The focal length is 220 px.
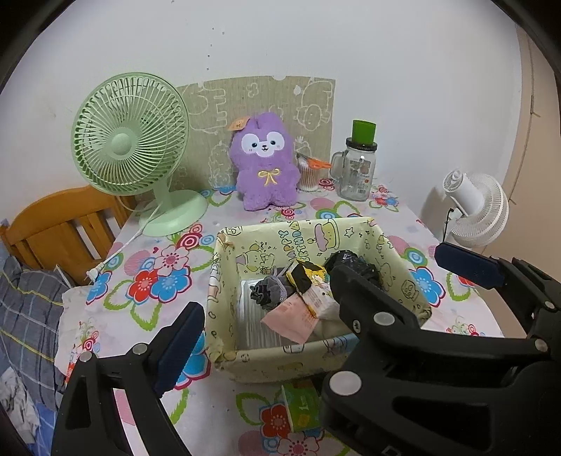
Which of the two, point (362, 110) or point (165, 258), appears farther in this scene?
point (362, 110)

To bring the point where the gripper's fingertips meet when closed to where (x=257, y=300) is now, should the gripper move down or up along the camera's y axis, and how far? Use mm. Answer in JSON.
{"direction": "down", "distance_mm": 26}

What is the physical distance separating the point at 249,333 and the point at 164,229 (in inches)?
11.41

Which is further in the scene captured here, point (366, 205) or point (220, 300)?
point (366, 205)

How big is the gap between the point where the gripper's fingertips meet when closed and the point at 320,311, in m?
0.075

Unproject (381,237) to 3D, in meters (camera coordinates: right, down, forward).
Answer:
(0.117, -0.009, 0.238)

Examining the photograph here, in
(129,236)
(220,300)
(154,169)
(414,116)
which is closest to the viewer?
(220,300)

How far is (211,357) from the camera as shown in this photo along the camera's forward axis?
133 mm

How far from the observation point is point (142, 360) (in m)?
0.061

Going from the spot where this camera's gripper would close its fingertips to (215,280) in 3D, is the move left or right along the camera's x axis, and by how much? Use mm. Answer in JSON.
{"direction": "left", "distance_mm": 62}

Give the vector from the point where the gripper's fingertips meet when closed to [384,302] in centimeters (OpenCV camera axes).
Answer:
(3.8, -1.3, -5.9)

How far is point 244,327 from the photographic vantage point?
244mm

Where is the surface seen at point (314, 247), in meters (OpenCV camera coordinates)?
(0.041, 0.003, 0.275)

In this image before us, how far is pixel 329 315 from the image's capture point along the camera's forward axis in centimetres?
19.6

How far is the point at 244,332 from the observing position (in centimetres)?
24.0

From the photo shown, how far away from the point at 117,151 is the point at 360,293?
0.352 metres

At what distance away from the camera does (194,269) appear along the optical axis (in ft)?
1.082

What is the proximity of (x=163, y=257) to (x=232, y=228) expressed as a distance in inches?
7.64

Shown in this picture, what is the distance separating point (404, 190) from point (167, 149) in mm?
725

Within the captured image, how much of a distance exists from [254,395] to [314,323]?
109 millimetres

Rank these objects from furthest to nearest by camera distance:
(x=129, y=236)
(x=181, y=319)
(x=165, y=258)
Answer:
(x=129, y=236), (x=165, y=258), (x=181, y=319)

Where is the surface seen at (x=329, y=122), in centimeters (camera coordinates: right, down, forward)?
(12.1, -31.8, 48.5)

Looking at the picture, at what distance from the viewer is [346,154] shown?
0.438m

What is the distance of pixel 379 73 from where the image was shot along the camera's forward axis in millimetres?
396

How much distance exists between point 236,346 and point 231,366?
0.073 m

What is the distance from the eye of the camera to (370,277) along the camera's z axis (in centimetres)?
23.3
